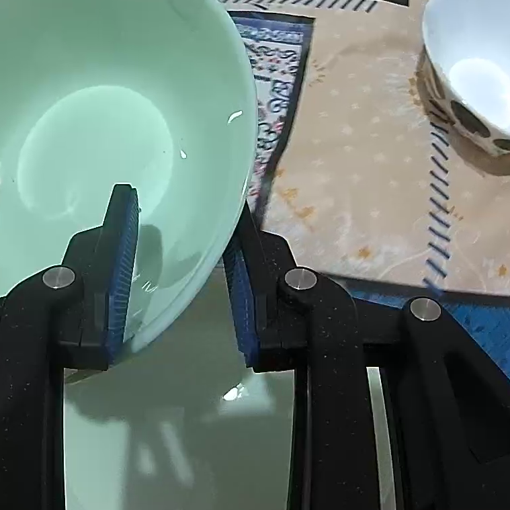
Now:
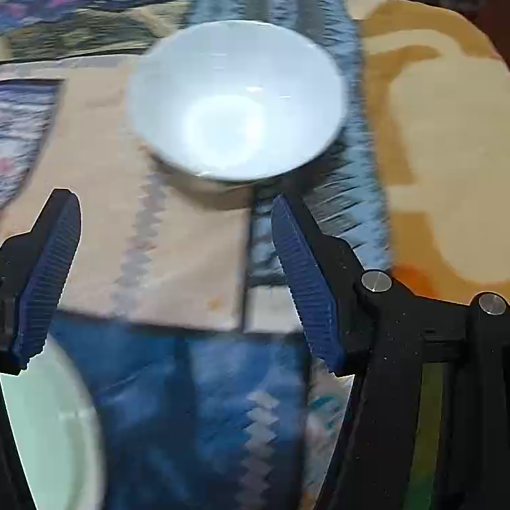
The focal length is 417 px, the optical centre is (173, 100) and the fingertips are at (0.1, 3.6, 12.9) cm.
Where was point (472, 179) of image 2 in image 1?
out of view
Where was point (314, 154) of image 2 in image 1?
out of view
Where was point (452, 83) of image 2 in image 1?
out of view
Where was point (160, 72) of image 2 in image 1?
[437, 25]
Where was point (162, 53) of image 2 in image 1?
[435, 5]
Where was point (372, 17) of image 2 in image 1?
out of view
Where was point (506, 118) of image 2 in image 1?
out of view
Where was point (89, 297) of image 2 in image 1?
[399, 265]
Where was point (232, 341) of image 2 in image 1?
out of view
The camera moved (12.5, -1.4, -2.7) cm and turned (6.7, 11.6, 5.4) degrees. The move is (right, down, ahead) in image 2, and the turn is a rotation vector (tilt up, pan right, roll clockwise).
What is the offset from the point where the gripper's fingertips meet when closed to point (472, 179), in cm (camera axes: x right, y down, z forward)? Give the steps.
Same point in image 1: out of view, so can't triangulate
Estimated depth: about 20.5 cm
Right of the camera: about 18.4 cm
Down from the camera: about 4.8 cm
From the fingertips = (right, down, depth) - fingertips = (18.4, 4.8, 20.5) - (0.1, 3.6, 12.9) = (18.3, 1.2, 7.6) cm
Is that point where the fingertips would close? no
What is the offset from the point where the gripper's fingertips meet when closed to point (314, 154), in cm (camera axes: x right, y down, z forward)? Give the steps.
Same point in image 1: out of view, so can't triangulate
Estimated depth: about 21.6 cm
Right of the camera: about 7.7 cm
Down from the camera: about 2.9 cm
From the fingertips = (right, down, depth) - fingertips = (7.7, 2.9, 21.6) - (0.1, 3.6, 12.9) = (7.6, -0.7, 8.7) cm
Is that point where the fingertips would close? no
